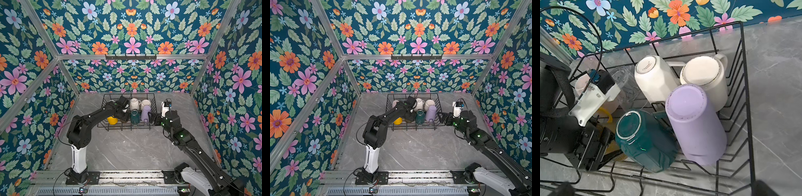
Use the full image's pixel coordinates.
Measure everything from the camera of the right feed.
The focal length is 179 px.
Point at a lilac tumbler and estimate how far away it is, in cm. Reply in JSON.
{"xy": [695, 124], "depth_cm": 23.8}
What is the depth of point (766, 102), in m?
0.360
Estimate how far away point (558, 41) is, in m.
0.780
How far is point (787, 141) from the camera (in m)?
0.308
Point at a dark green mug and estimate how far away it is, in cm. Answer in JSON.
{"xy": [643, 143], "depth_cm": 27.9}
